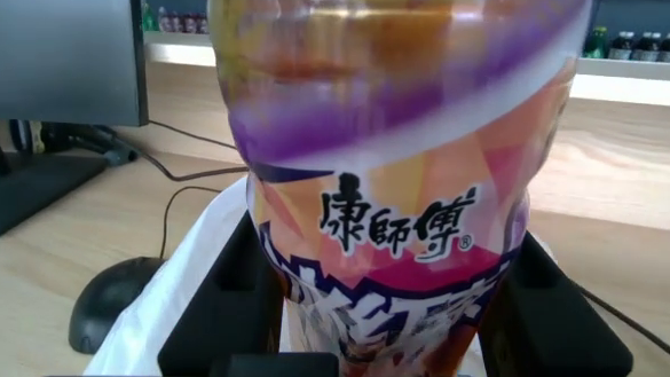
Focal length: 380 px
The surface at (94, 337) and the surface at (362, 371) are 10.0 in apart.
Of the surface at (436, 338) and the surface at (456, 26), the camera is closer to the surface at (456, 26).
The estimated depth of the surface at (497, 346) from the camera is 3.3 in.
In the real scene, the surface at (436, 338) and the surface at (497, 346) are separated by 0.6 in, point to point.
